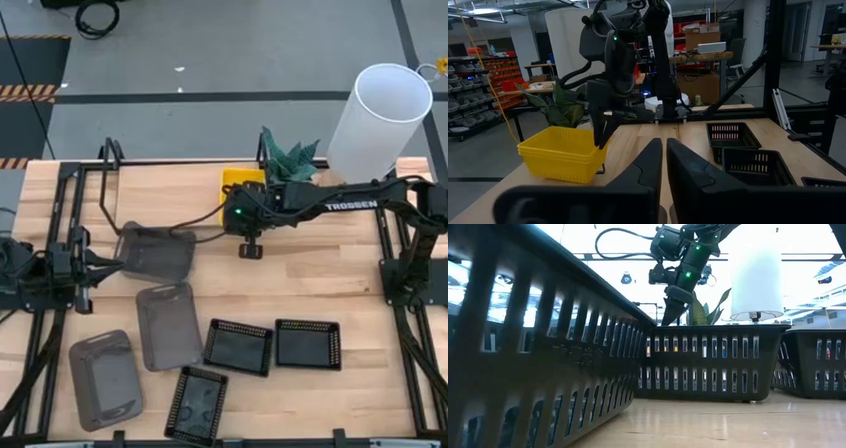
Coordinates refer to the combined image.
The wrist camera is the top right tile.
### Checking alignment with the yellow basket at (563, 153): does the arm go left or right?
Easy: left.

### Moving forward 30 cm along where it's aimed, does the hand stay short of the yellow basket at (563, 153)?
No.

